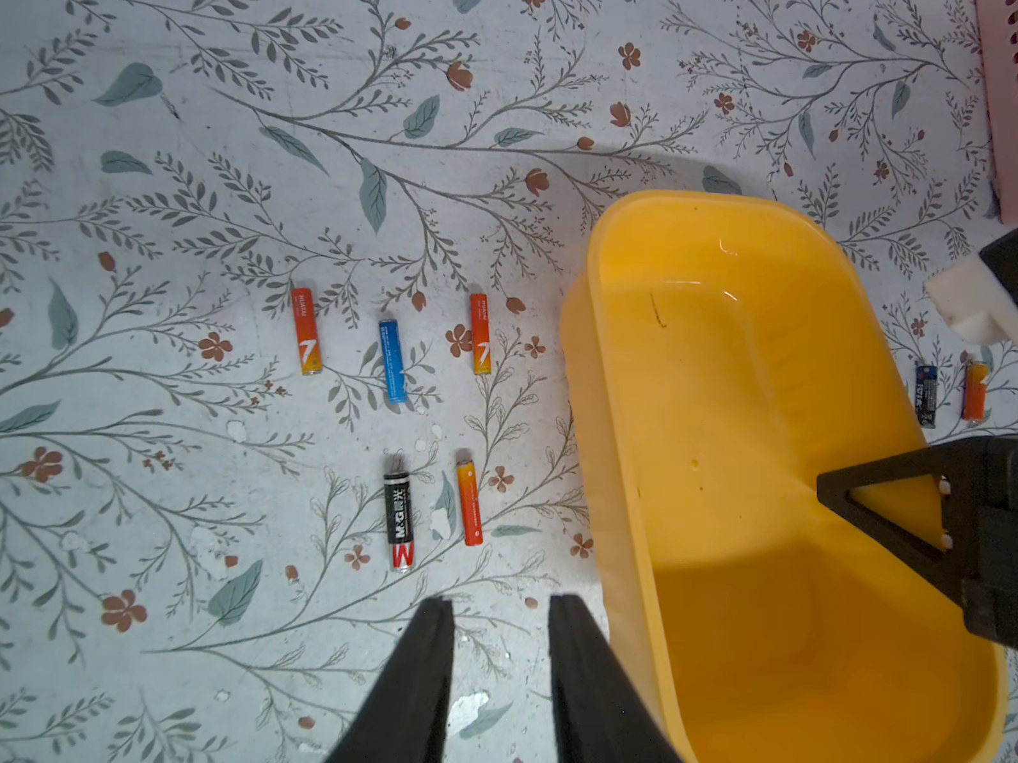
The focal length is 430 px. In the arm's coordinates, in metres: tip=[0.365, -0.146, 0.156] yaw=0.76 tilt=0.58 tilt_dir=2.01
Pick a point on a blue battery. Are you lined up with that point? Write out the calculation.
Blue battery: pixel (390, 343)
Where the gripper would land: (460, 496)
Error right in the picture ≈ -0.039 m
Error up in the picture ≈ 0.078 m
Picture right, in the arm's axes = (cos(yaw), sin(yaw)) = (cos(0.76), sin(0.76)) = (0.725, 0.689)
Picture up, in the arm's axes = (-sin(yaw), cos(yaw)) = (-0.689, 0.725)
Move = error right · picture right + error up · picture up = -0.039 · (0.725, 0.689) + 0.078 · (-0.689, 0.725) = (-0.082, 0.030) m
Goal = tip + move = (0.365, -0.146) + (-0.082, 0.030) = (0.283, -0.116) m
Length of the move = √((-0.082)² + 0.030²) = 0.087 m
Lined up (within 0.02 m)? 0.087 ≥ 0.02, so no
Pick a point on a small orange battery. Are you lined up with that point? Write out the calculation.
Small orange battery: pixel (480, 311)
Where the gripper would land: (460, 496)
Error right in the picture ≈ 0.010 m
Error up in the picture ≈ 0.096 m
Picture right, in the arm's axes = (cos(yaw), sin(yaw)) = (cos(0.76), sin(0.76)) = (0.725, 0.689)
Picture up, in the arm's axes = (-sin(yaw), cos(yaw)) = (-0.689, 0.725)
Move = error right · picture right + error up · picture up = 0.010 · (0.725, 0.689) + 0.096 · (-0.689, 0.725) = (-0.059, 0.076) m
Goal = tip + move = (0.365, -0.146) + (-0.059, 0.076) = (0.306, -0.070) m
Length of the move = √((-0.059)² + 0.076²) = 0.096 m
Lined up (within 0.02 m)? 0.096 ≥ 0.02, so no
